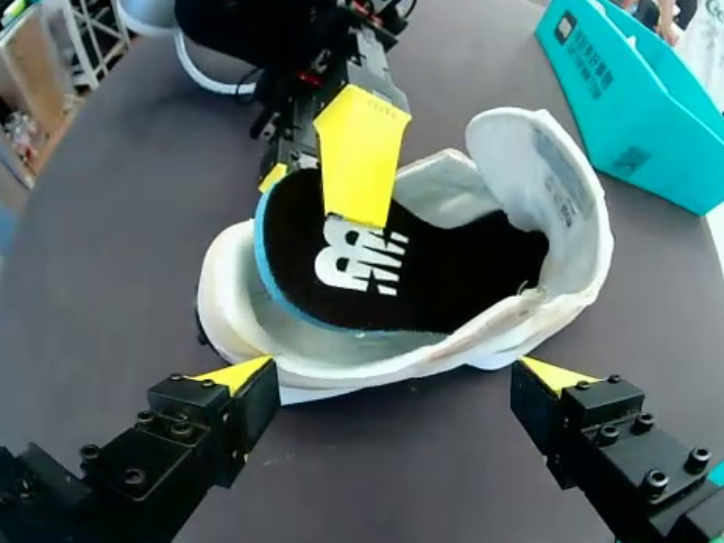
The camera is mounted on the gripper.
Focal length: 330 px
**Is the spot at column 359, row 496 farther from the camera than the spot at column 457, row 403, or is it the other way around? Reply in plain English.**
The spot at column 457, row 403 is the more distant one.

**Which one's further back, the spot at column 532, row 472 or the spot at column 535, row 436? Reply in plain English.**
Farther: the spot at column 532, row 472

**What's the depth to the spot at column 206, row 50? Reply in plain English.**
I'd say 0.306m.

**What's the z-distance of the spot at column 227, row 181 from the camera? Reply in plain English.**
Around 0.246m.

